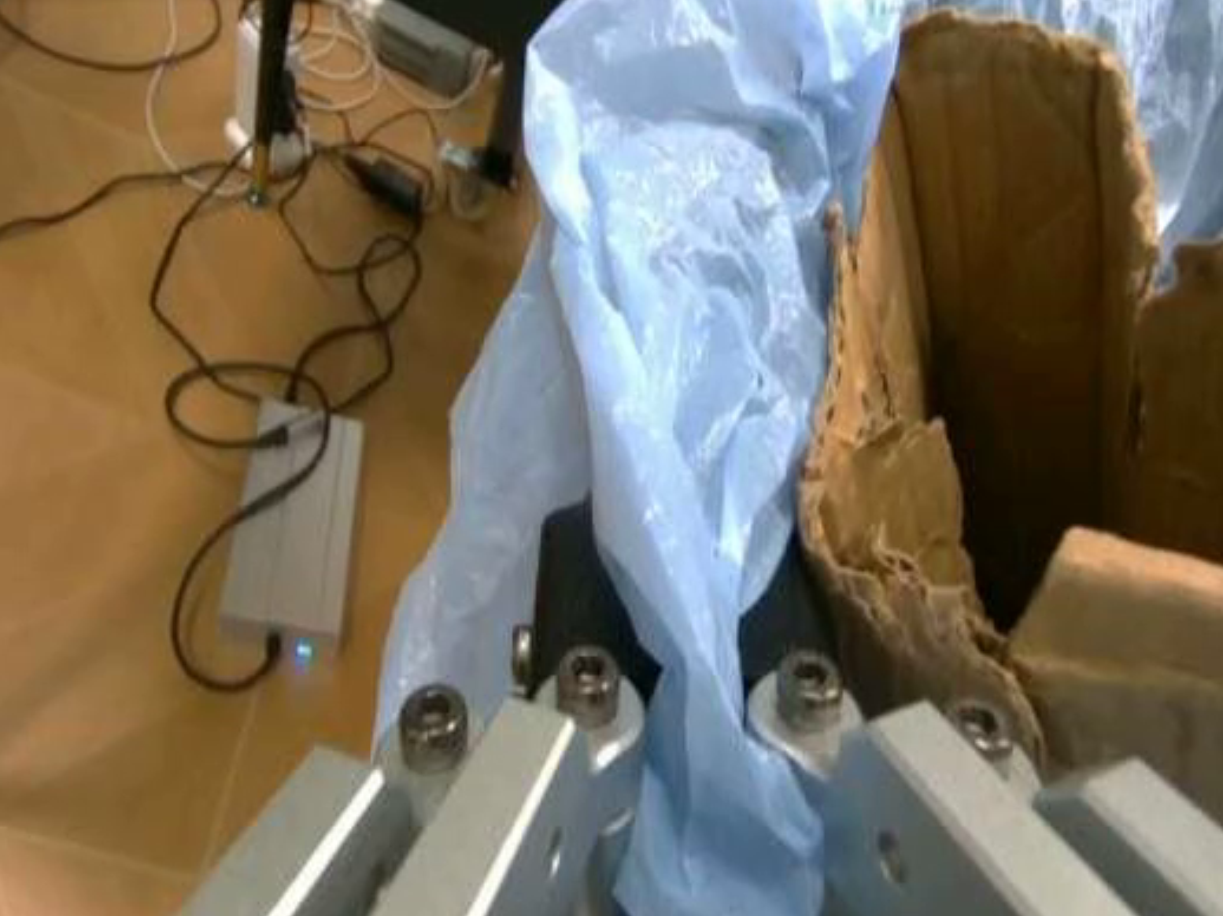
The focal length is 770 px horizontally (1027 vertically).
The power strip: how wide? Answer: 4.8 inches
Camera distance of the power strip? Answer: 36.3 inches
